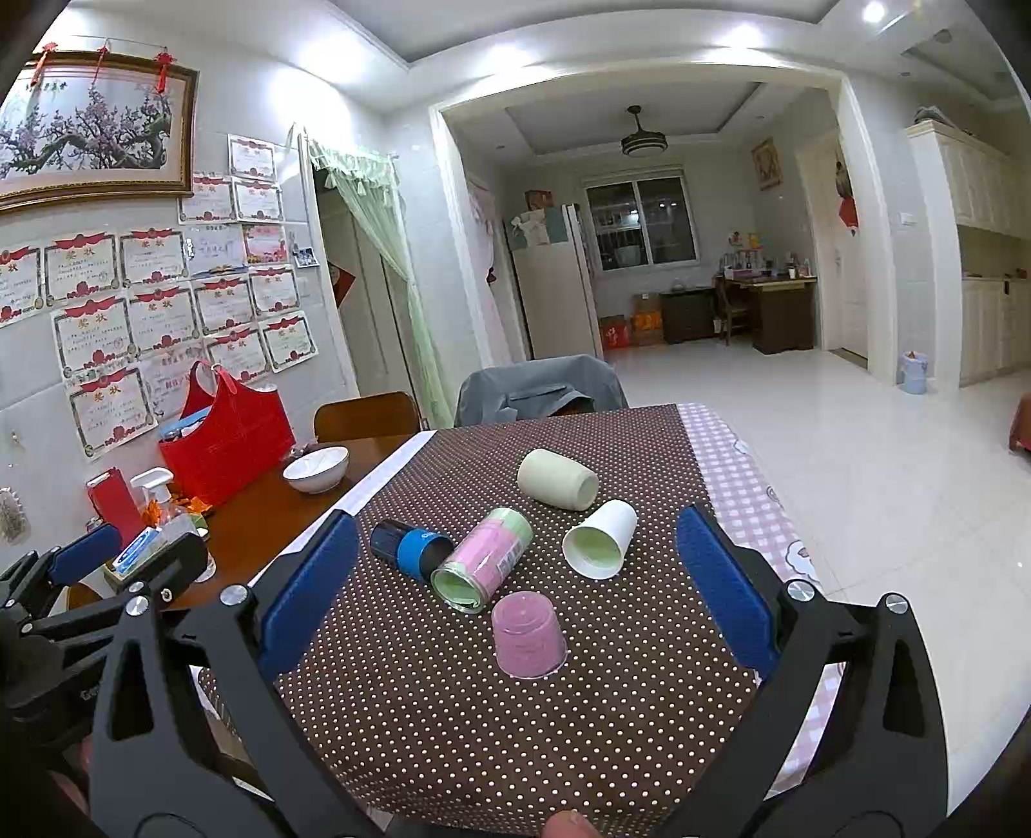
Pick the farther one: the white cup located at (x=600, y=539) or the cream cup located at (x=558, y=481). It would be the cream cup.
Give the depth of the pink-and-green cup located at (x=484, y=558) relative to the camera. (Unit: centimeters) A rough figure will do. It's 40 centimeters away.
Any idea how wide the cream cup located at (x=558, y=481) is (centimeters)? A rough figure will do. About 7 centimeters across.
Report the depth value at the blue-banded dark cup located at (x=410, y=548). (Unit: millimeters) Looks like 434 millimeters.
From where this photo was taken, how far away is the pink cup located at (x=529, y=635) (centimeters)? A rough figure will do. Somewhere near 28 centimeters.
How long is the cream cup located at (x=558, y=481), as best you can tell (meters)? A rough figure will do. around 0.12 meters
